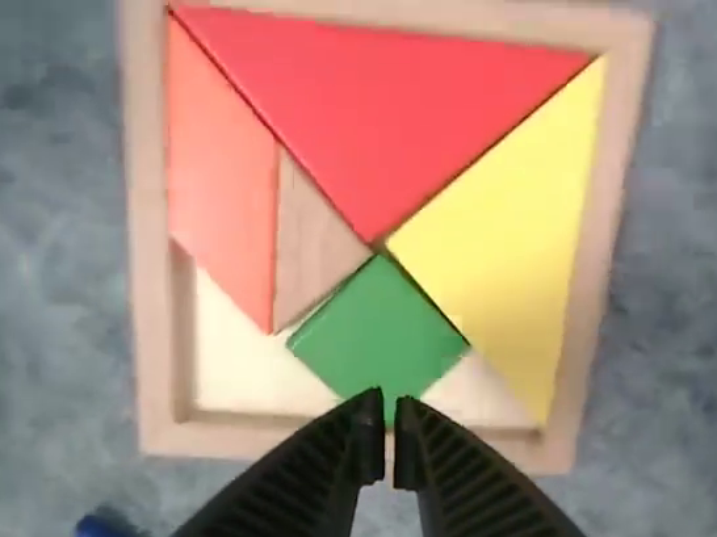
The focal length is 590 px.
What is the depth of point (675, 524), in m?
0.19
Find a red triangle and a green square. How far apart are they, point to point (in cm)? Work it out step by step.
Red triangle: pixel (374, 118), depth ≈ 14.0 cm
Green square: pixel (378, 330), depth ≈ 15.4 cm
Gap in the image plane ≈ 5.0 cm
Depth gap = 15.4 − 14.0 = 1.4 cm
Distance = √(gap in the image plane² + depth gap²) = √(5.0² + 1.4²) = 5.2 cm
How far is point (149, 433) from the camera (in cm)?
15.9
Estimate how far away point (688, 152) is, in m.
0.16
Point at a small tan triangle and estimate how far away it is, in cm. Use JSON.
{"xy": [313, 242], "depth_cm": 14.8}
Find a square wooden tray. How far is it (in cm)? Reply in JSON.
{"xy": [142, 236], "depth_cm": 14.6}
